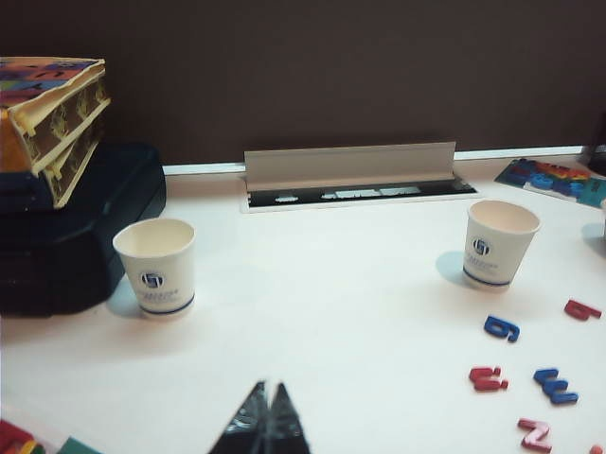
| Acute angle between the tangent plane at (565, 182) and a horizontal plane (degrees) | 3 |
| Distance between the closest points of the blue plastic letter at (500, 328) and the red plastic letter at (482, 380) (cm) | 4.6 |
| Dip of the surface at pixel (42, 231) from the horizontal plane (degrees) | 5 |
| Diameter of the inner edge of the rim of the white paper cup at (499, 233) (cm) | 6.7 |
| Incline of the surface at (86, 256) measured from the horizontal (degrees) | 88 |
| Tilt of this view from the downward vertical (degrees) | 60 |
